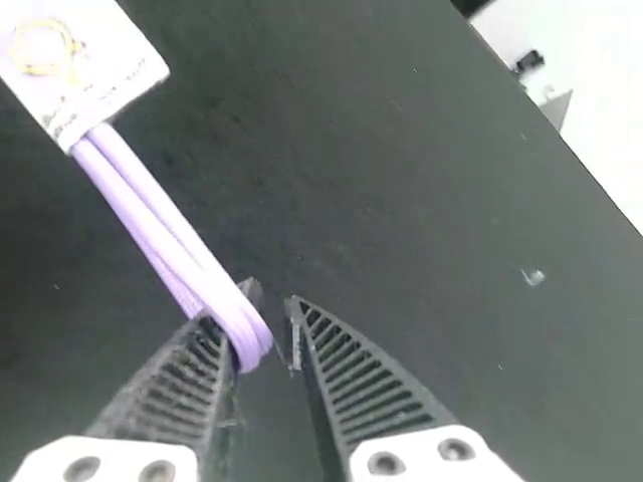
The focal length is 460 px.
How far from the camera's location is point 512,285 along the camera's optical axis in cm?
34.5

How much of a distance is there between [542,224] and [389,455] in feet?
1.176

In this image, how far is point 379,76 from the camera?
33.3 cm

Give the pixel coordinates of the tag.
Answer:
(81, 50)

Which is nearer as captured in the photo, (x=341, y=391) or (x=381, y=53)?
(x=341, y=391)

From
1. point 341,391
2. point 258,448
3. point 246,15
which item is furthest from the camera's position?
point 246,15

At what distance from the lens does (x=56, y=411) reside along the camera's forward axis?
0.187m

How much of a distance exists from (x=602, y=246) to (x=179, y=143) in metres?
0.385

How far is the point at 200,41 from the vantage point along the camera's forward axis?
0.868 feet

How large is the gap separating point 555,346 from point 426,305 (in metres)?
0.128

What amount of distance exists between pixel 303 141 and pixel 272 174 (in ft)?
0.112

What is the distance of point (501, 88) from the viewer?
40.5 centimetres

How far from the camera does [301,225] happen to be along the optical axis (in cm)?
26.7

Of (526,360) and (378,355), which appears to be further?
(526,360)

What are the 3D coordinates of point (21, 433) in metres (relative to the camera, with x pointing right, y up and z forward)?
(-0.116, -0.077, 0.179)

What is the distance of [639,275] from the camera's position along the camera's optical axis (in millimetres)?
443

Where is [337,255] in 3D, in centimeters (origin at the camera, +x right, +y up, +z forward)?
(1.3, -1.1, 27.4)

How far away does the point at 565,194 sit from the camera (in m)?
0.413
